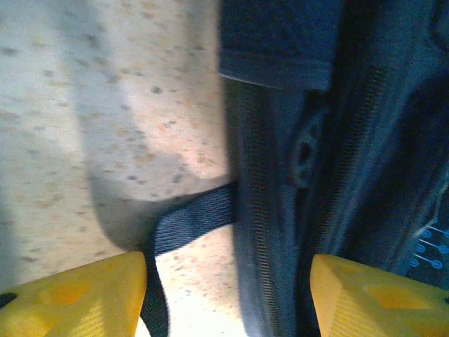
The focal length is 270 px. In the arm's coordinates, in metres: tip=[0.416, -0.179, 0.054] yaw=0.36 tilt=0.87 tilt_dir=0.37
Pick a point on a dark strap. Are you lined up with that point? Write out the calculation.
Dark strap: pixel (189, 217)
Where the gripper would land if it went straight down: (159, 222)
Offset right in the picture: about 0.016 m
Offset up in the picture: about -0.006 m
Picture right, in the arm's axes = (cos(yaw), sin(yaw)) = (cos(0.36), sin(0.36)) = (0.936, 0.352)
Picture up, in the arm's axes = (-sin(yaw), cos(yaw)) = (-0.352, 0.936)
Move = offset right * picture right + offset up * picture up = 0.016 * (0.936, 0.352) + (-0.006) * (-0.352, 0.936) = (0.017, 0.000) m
New position = tip + move = (0.416, -0.179) + (0.017, 0.000) = (0.433, -0.179) m
Distance to move = sqrt(0.017^2 + 0.000^2) = 0.017 m
Lined up (within 0.02 m)? 0.017 < 0.02, so yes
